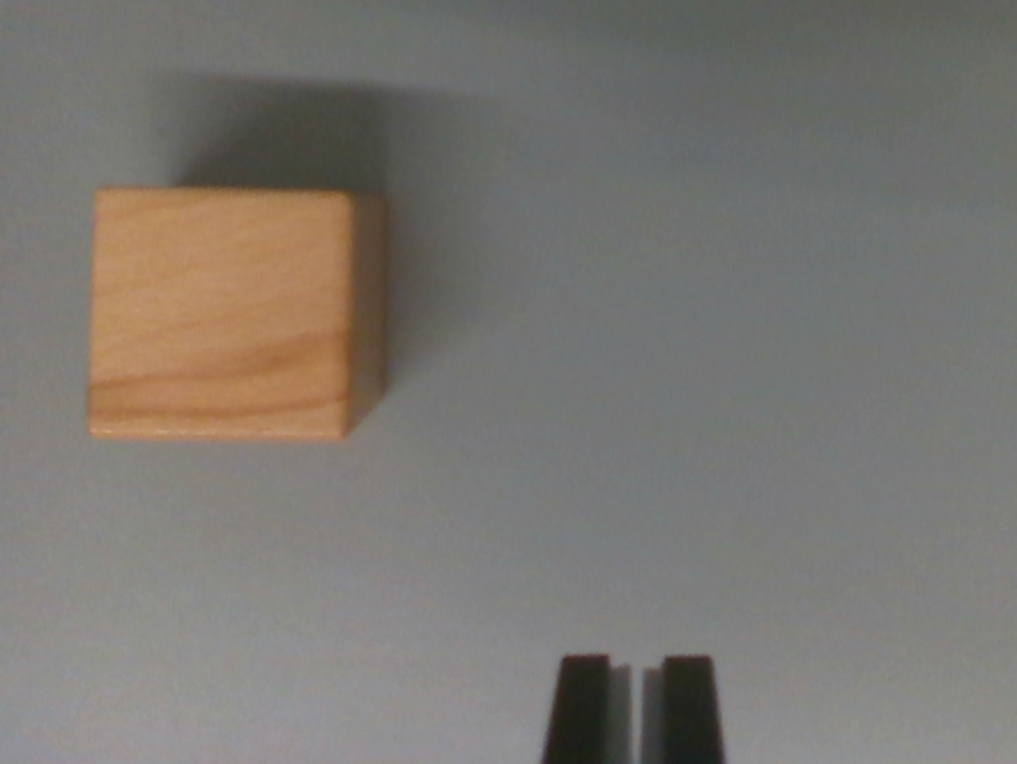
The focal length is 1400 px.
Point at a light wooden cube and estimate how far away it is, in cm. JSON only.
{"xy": [240, 298], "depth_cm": 24.7}
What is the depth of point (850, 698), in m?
0.292
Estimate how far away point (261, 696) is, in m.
0.289
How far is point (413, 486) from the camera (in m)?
0.290
